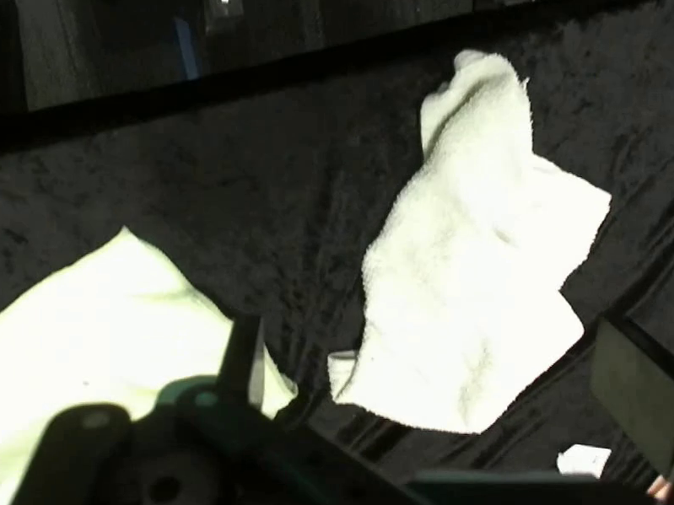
Operator: how far past the surface at (91, 450) is the surface at (275, 338), depth-wise
Robot: 39.7 centimetres
Operator: What distance separates the surface at (256, 303) from the surface at (380, 501)?
Robot: 40.5 centimetres
Operator: does the surface at (256, 303) sit closer to the lens than the surface at (168, 416) does
Robot: no
Operator: Which lies at a shorter distance from the camera: the surface at (10, 215) or the surface at (210, 421)?
Robot: the surface at (210, 421)
